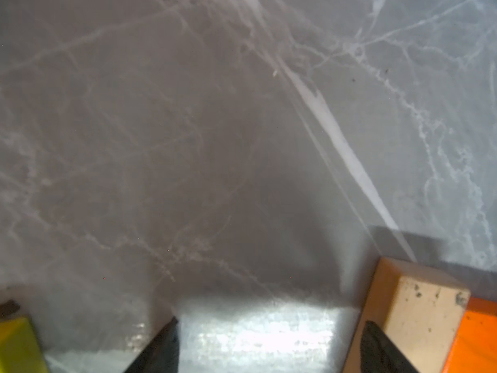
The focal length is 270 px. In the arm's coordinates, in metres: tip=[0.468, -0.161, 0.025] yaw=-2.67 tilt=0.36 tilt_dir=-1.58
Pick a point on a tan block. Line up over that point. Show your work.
Tan block: pixel (423, 311)
Spot straight below the gripper: (269, 325)
Gap right in the image ≈ 0.051 m
Gap up in the image ≈ 0.009 m
Image right, in the arm's axes = (cos(yaw), sin(yaw)) = (cos(-2.67), sin(-2.67)) = (-0.891, -0.454)
Image up, in the arm's axes = (-sin(yaw), cos(yaw)) = (0.454, -0.891)
Move = gap right × image right + gap up × image up = 0.051 × (-0.891, -0.454) + 0.009 × (0.454, -0.891) = (-0.041, -0.031) m
Goal = tip + move = (0.468, -0.161) + (-0.041, -0.031) = (0.427, -0.192) m
Distance to move = √((-0.041)² + (-0.031)²) = 0.051 m
Lined up to begin with (within 0.02 m)? 0.051 ≥ 0.02, so no
